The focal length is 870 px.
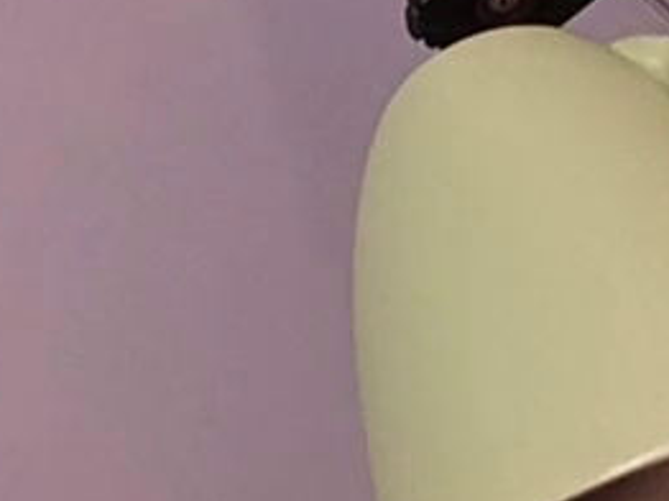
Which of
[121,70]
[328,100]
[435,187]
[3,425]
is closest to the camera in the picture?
[435,187]

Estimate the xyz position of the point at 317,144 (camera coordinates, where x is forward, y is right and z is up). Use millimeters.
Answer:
(737, -14, 90)

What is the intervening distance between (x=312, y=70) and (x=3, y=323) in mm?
333

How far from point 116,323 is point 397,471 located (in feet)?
1.888

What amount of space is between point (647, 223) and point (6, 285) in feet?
2.011

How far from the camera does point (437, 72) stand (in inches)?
6.19

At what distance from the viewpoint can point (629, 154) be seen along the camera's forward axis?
0.404ft

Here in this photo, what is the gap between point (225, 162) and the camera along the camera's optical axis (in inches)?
28.02

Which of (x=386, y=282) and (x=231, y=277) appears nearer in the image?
(x=386, y=282)

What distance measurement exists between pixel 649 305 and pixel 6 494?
0.623 meters

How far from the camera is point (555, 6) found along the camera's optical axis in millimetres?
201

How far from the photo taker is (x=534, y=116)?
0.135m

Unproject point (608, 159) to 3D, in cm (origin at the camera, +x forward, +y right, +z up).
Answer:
(12.3, 4.0, 1.3)

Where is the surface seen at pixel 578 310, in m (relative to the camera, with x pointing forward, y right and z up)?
(0.109, 0.031, -0.008)

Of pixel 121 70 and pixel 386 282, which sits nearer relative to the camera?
pixel 386 282

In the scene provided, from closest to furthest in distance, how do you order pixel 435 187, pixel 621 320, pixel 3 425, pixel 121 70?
pixel 621 320 → pixel 435 187 → pixel 3 425 → pixel 121 70

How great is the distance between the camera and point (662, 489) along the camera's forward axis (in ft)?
0.486

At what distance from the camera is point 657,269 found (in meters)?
0.108

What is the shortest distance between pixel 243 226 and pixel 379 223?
0.567 m

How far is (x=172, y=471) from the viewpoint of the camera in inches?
26.07

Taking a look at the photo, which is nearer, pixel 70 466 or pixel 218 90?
pixel 70 466

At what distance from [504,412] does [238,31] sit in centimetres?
66.6

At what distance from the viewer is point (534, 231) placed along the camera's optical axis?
12.0 centimetres
